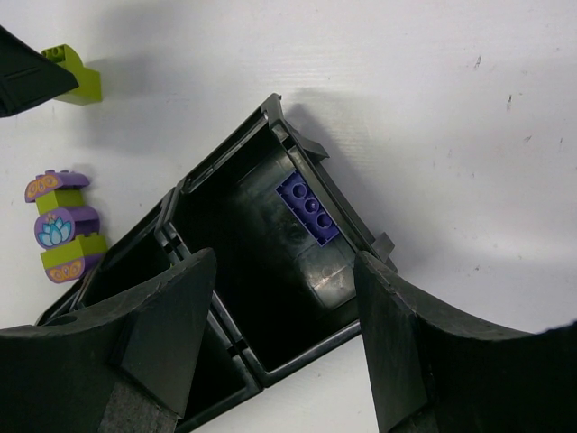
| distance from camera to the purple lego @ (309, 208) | 12 in |
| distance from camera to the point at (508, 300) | 10 in |
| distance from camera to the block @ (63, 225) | 14 in |
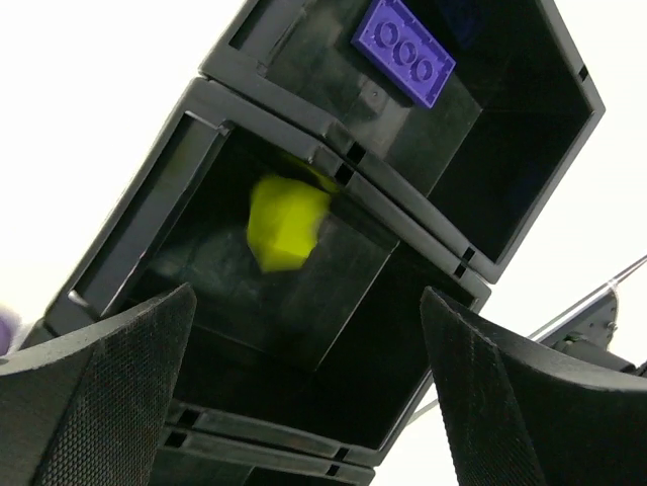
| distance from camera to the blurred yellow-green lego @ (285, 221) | 7 in |
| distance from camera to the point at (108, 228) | 6 in |
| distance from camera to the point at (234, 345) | 9 in |
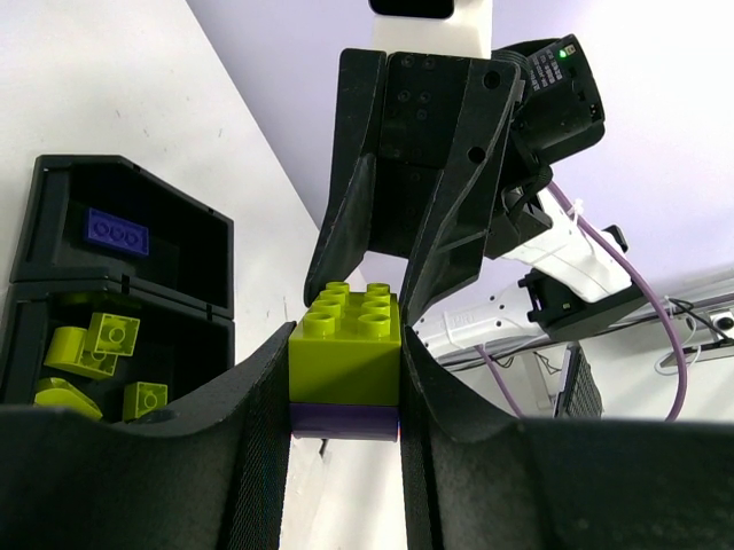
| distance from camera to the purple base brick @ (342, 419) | 5 in |
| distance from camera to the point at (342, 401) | 5 in |
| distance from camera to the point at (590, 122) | 11 in |
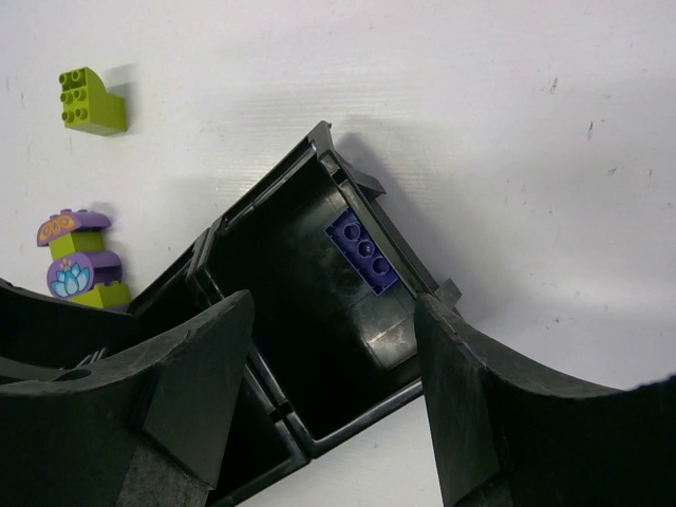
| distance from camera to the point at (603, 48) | 10 in |
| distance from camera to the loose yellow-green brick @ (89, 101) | 14 in |
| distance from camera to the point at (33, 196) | 17 in |
